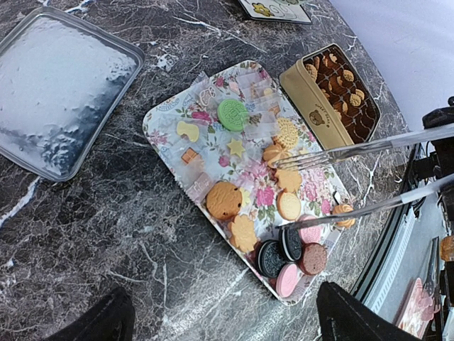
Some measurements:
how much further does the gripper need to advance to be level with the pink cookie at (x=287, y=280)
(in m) The pink cookie at (x=287, y=280) lies ahead of the gripper tips, along the gripper axis, by 0.131 meters.
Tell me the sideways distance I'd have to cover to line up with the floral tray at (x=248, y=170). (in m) The left-right offset of the floral tray at (x=248, y=170) with respect to the end effector is 0.030 meters right.
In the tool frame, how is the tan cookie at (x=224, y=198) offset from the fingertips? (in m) The TCP reaches the tan cookie at (x=224, y=198) after a tool-frame translation of 0.001 meters right, 0.049 meters down and 0.170 meters forward.
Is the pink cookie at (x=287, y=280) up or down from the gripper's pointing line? In gripper coordinates, the vertical direction toward the pink cookie at (x=287, y=280) is down.
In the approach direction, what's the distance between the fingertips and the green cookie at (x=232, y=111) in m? Counting only the direction the gripper points, the green cookie at (x=232, y=111) is ahead of the jaw tips by 0.241 meters.
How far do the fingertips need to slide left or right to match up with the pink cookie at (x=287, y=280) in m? Seen from the wrist camera, the pink cookie at (x=287, y=280) is offset from the fingertips by 0.078 meters right.
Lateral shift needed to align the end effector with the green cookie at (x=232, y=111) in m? The left-right offset of the green cookie at (x=232, y=111) with respect to the end effector is 0.010 meters right.
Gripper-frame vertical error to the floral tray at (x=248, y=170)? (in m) The TCP, moving up or down in the gripper's frame to center on the floral tray at (x=248, y=170), needs to go 0.033 meters down.
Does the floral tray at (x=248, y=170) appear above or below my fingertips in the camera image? The floral tray at (x=248, y=170) appears above the fingertips in the camera image.
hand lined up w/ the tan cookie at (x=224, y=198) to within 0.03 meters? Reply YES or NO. NO
